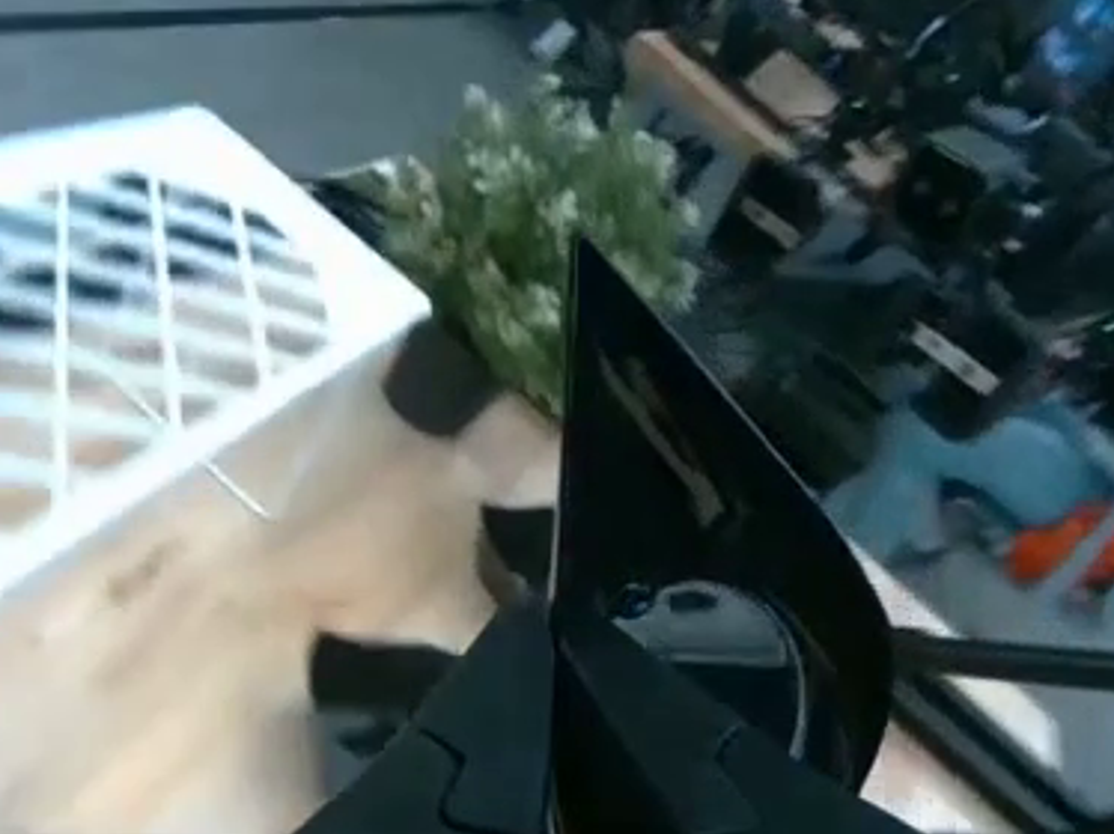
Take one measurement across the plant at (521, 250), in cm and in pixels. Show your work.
True size: about 14.4 cm
Edge pixels: (449, 323), (641, 131)
Apparent size = sqrt((641 - 449)^2 + (323 - 131)^2) = 272 px
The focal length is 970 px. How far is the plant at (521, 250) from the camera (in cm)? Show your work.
Distance from the camera = focal length * true size / apparent size = 970 * 14.4 / 272 = 51.4 cm
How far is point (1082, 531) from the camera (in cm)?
216.9
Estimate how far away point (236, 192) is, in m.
0.410
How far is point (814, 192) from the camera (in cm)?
50.3
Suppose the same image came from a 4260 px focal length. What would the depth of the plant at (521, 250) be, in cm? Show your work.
Distance from the camera = focal length * true size / apparent size = 4260 * 14.4 / 272 = 225.5 cm
